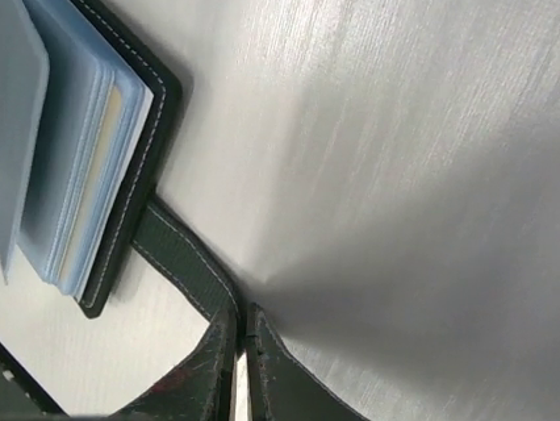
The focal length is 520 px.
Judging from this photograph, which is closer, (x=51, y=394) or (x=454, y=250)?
(x=454, y=250)

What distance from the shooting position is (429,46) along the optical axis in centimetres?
10.4

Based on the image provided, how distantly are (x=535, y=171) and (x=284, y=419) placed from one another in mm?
64

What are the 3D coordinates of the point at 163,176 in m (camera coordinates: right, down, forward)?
(-0.036, -0.010, 0.159)

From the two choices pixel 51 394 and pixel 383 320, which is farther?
pixel 51 394

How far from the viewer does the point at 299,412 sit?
2.99 inches

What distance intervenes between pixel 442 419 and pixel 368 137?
0.226 feet

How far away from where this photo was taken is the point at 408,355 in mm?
123

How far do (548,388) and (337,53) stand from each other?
8.3 centimetres

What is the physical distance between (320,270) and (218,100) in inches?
2.05

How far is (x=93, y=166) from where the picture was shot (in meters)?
0.150

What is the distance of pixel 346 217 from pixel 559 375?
55 mm

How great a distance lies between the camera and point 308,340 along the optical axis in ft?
0.460

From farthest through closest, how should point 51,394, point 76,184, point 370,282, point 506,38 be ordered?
point 51,394 → point 76,184 → point 370,282 → point 506,38

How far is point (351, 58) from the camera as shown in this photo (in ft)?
0.372

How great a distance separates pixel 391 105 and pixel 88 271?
0.117 metres

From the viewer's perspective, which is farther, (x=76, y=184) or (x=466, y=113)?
(x=76, y=184)

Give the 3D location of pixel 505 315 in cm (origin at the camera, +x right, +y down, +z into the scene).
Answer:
(4.6, 2.2, 10.7)

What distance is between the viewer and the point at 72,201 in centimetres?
15.7

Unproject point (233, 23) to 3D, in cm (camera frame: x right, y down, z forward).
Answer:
(-1.2, -4.6, 12.9)

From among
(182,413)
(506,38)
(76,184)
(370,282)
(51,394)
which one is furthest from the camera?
(51,394)

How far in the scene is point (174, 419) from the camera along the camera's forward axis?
0.071 metres

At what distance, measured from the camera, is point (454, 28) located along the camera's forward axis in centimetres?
10.0
